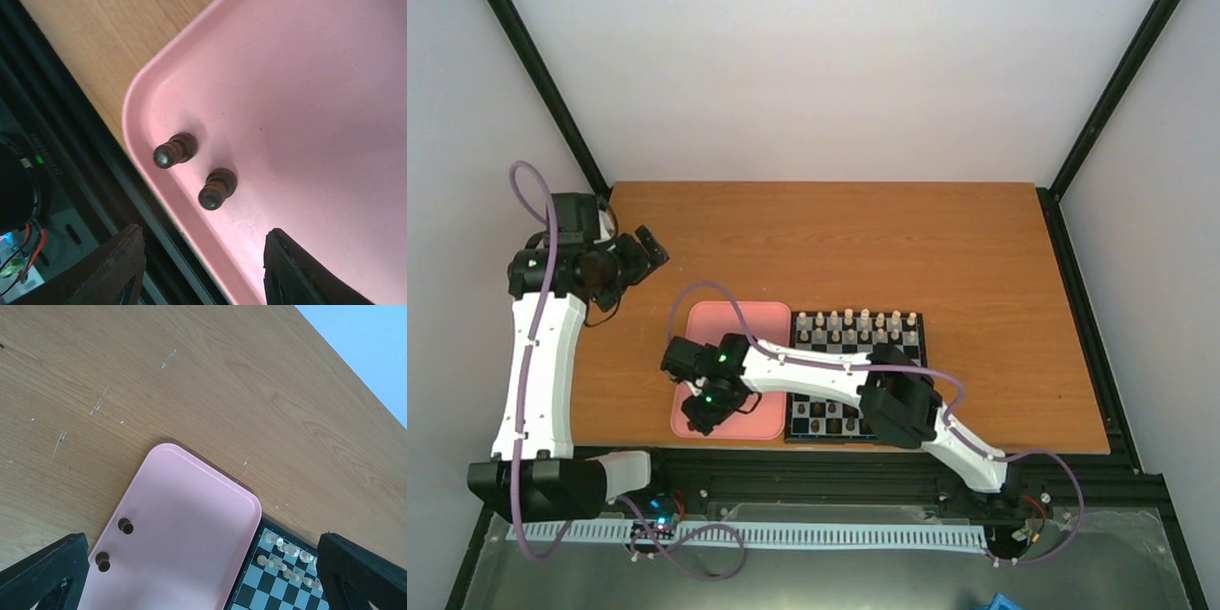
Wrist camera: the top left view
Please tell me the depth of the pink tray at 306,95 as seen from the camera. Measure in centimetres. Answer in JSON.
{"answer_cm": 11.0}

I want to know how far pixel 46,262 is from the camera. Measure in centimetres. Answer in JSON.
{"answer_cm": 18.0}

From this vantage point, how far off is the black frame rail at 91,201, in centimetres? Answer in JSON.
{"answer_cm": 16.5}

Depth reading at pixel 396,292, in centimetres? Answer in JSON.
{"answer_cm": 11.5}

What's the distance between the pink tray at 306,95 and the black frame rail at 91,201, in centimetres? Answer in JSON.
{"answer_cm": 14.5}

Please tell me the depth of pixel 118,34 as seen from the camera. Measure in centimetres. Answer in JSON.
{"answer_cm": 13.3}

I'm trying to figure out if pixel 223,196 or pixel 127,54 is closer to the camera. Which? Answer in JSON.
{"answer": "pixel 223,196"}

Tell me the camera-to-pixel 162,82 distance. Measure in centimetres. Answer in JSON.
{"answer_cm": 12.7}

